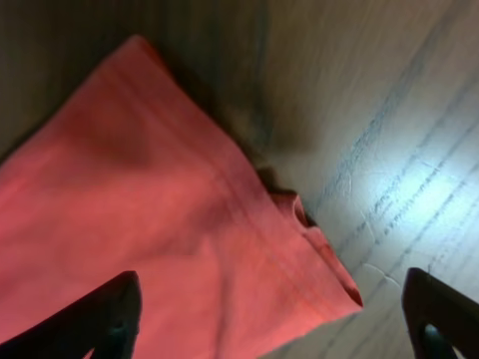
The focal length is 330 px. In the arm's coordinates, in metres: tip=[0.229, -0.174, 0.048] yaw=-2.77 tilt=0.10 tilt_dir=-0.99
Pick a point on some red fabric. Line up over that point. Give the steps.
Red fabric: pixel (127, 192)
Where the gripper would land: (272, 217)
Gap right in the picture ≈ -0.065 m
Gap up in the picture ≈ 0.010 m
Picture right, in the arm's axes = (cos(yaw), sin(yaw)) = (cos(-2.77), sin(-2.77)) = (-0.932, -0.363)
Picture up, in the arm's axes = (-sin(yaw), cos(yaw)) = (0.363, -0.932)
Move = gap right × picture right + gap up × picture up = -0.065 × (-0.932, -0.363) + 0.010 × (0.363, -0.932) = (0.064, 0.014) m
Target = tip + move = (0.229, -0.174) + (0.064, 0.014) = (0.293, -0.160) m
Length of the move = √(0.064² + 0.014²) = 0.066 m
Lined up to begin with (within 0.02 m)? 0.066 ≥ 0.02, so no
